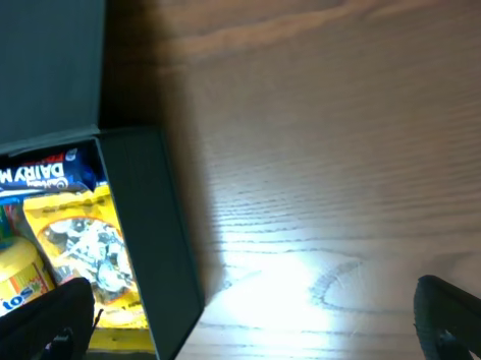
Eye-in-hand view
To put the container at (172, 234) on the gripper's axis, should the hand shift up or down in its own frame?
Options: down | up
down
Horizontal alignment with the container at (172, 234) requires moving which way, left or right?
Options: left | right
left
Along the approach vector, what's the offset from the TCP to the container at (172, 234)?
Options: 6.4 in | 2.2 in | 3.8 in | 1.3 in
6.4 in
